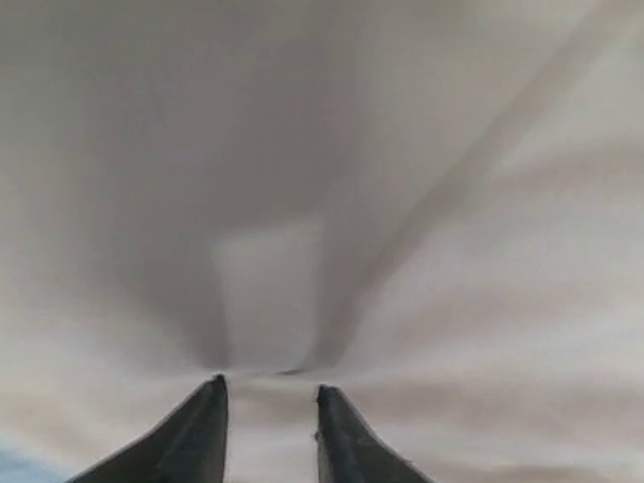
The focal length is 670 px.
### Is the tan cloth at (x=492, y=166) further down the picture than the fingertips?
no

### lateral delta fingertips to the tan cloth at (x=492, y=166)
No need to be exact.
right 5 centimeters

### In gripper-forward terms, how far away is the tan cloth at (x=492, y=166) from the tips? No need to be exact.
approximately 3 centimeters

